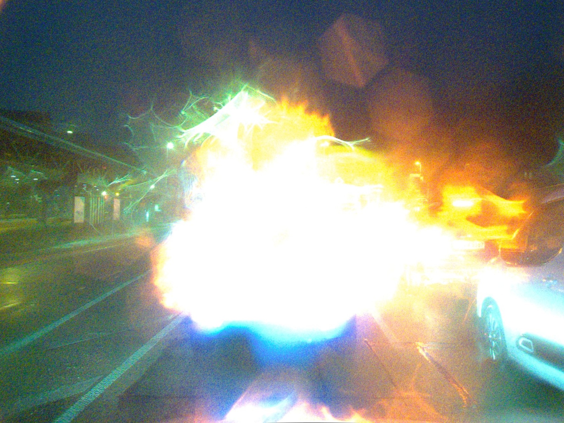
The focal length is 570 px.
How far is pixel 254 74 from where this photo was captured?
18.1ft

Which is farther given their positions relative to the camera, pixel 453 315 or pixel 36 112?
pixel 36 112

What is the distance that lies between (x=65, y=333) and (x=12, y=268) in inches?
367

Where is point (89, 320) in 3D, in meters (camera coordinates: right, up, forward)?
(-2.65, -1.43, 7.99)

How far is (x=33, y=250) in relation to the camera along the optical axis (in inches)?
783

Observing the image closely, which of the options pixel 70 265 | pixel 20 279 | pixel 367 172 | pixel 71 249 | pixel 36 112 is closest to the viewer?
pixel 20 279

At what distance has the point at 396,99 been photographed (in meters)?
48.5

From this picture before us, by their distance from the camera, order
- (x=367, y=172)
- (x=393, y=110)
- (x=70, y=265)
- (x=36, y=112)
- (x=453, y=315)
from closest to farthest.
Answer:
(x=453, y=315) → (x=70, y=265) → (x=36, y=112) → (x=367, y=172) → (x=393, y=110)

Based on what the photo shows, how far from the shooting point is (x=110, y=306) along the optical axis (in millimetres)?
9030

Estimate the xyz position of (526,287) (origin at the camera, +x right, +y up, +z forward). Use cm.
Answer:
(212, -63, 485)

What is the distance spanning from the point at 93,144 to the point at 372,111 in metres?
22.9

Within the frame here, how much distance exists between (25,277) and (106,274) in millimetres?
1756

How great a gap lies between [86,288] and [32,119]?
24.8 meters

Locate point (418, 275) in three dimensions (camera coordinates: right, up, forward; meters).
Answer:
(2.41, -1.07, 9.89)

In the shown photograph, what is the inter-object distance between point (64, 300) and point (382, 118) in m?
42.4

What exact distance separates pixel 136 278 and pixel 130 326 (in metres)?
5.28

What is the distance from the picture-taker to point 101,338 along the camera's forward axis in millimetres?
6872

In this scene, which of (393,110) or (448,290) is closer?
(448,290)

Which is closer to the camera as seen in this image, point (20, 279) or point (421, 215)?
point (421, 215)

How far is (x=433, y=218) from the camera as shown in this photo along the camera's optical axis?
9.69 meters

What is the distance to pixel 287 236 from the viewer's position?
564 centimetres

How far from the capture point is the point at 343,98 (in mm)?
49095

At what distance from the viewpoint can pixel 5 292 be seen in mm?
10645
